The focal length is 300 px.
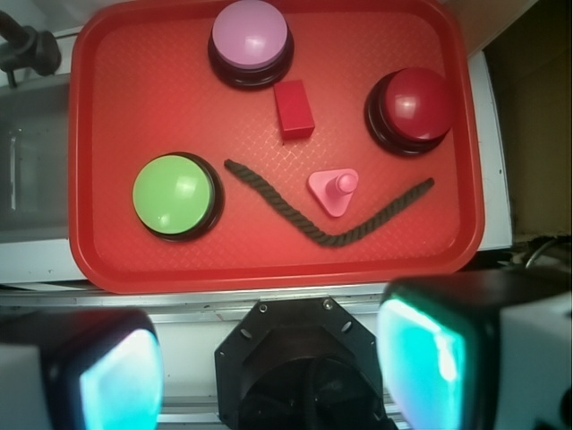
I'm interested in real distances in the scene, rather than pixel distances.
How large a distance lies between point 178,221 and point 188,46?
0.190 m

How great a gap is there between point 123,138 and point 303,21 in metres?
0.227

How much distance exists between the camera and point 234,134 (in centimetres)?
29.8

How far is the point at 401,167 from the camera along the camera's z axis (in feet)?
0.979

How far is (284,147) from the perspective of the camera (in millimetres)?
298

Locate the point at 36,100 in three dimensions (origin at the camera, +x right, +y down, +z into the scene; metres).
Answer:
(-0.258, -0.129, 0.299)

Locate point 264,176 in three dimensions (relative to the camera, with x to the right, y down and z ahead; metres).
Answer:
(-0.008, -0.042, 0.296)

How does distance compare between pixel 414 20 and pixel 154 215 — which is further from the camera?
pixel 414 20

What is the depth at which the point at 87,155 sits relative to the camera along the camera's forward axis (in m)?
0.292

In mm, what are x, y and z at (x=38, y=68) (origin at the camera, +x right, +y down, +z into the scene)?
(-255, -164, 294)

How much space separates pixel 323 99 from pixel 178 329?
271 millimetres

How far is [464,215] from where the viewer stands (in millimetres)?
292

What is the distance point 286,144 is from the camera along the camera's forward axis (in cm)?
29.8

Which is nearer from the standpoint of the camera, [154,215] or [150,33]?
[154,215]

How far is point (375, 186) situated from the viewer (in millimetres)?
297

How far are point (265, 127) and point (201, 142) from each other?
6.6 centimetres

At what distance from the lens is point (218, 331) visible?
28.3 centimetres

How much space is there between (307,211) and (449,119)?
0.164 meters

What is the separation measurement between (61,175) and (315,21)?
0.314 metres

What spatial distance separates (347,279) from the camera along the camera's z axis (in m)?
0.282
